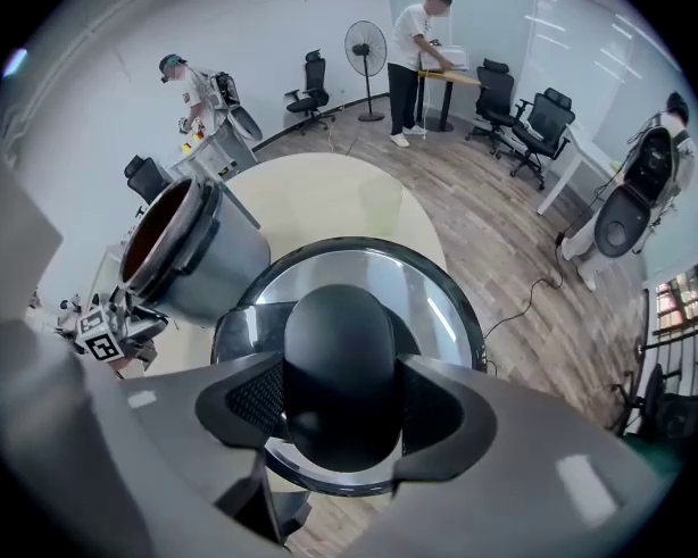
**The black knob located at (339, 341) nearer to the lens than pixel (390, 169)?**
yes

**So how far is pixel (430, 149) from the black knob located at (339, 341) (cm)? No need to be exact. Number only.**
233

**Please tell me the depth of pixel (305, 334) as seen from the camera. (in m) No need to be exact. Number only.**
0.09

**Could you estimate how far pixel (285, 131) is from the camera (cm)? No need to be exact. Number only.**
222

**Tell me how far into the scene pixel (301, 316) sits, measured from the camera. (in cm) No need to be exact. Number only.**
9

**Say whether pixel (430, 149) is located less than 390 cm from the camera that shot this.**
yes

